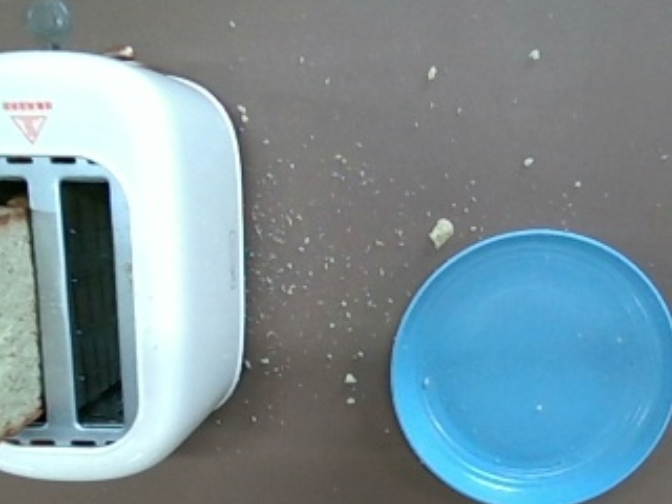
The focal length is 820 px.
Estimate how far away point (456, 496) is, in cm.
60.0
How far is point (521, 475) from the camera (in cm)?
58.5
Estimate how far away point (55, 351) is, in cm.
42.0
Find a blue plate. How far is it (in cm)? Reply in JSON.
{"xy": [534, 347], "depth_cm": 56.8}
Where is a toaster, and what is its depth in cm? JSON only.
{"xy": [120, 152], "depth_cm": 39.5}
